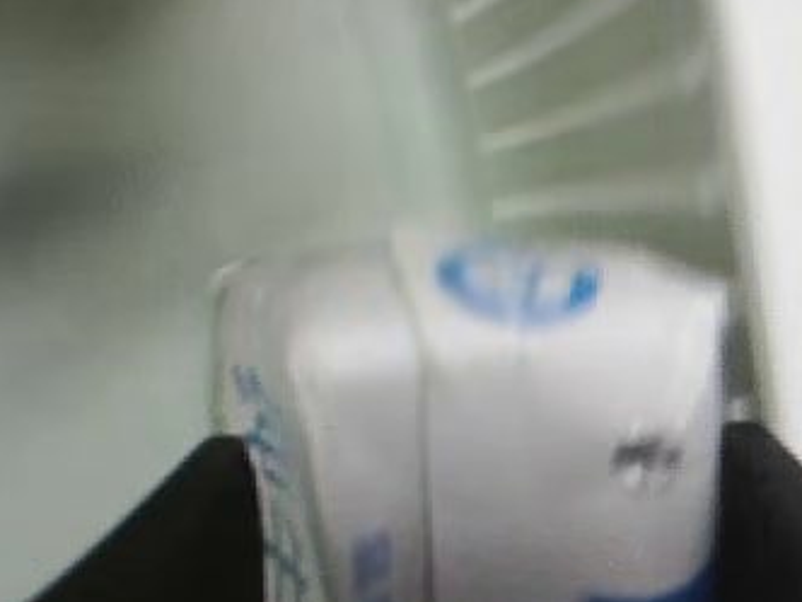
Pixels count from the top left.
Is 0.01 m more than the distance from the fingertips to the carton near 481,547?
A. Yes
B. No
B
